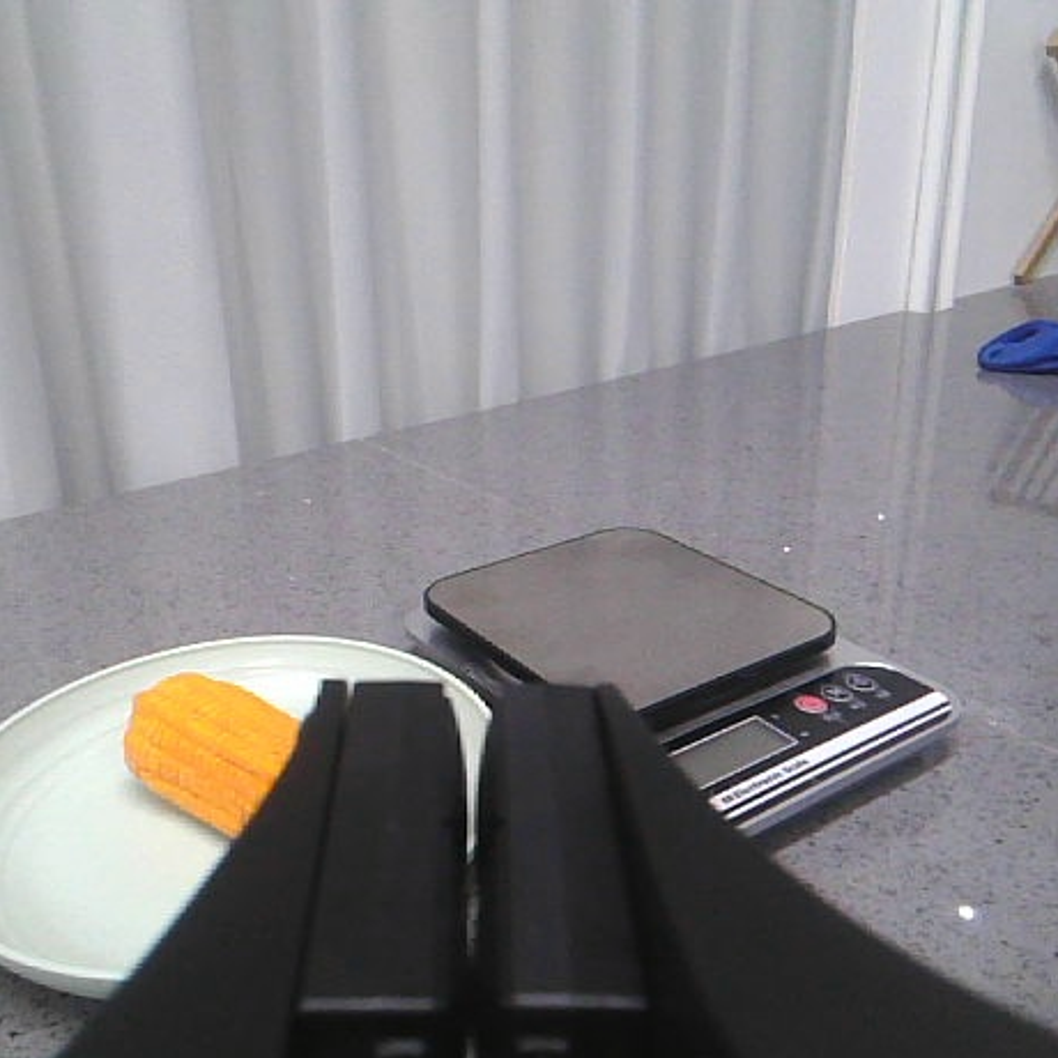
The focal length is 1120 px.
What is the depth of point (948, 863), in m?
0.383
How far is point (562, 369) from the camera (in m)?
0.970
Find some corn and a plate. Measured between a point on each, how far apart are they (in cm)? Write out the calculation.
Corn: pixel (210, 746), depth ≈ 39.7 cm
Plate: pixel (56, 863), depth ≈ 39.7 cm
Offset in the image plane ≈ 6.7 cm
Depth offset = 39.7 - 39.7 = 0.0 cm
Straight-line distance = √(offset in the image plane² + depth offset²) = √(6.7² + 0.0²) = 6.7 cm
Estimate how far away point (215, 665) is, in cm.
48.9
